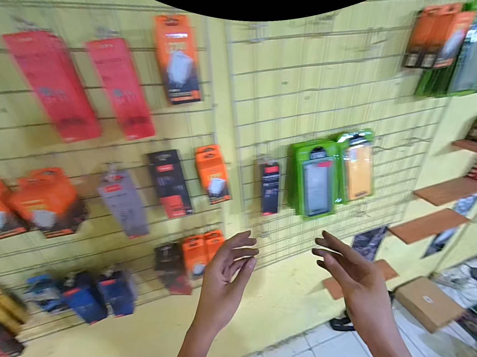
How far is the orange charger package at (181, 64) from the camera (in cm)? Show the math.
Opposite edges: (171, 15), (184, 103)
True size ≈ 14.8 cm
Apparent size = √((184 - 171)² + (103 - 15)²) = 89 px
Focal length ≈ 200 px
Depth = focal length · true size / apparent size = 200 · 14.8 / 89 = 33.3 cm
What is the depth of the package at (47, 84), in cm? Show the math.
Opposite edges: (27, 31), (92, 139)
True size ≈ 19.9 cm
Apparent size = √((92 - 27)² + (139 - 31)²) = 126 px
Depth = focal length · true size / apparent size = 200 · 19.9 / 126 = 31.6 cm
